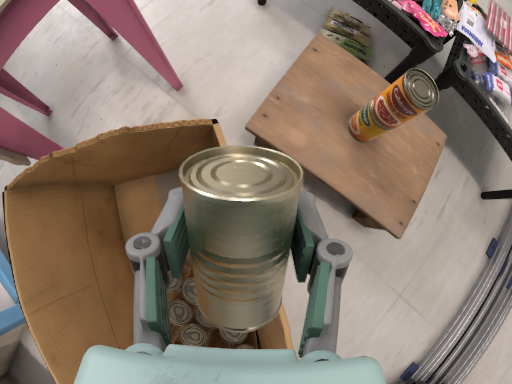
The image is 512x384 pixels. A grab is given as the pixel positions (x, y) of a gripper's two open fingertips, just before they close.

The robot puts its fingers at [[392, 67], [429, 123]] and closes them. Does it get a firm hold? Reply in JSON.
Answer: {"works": true}

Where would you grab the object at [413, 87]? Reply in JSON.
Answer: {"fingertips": [[391, 72], [424, 122]]}

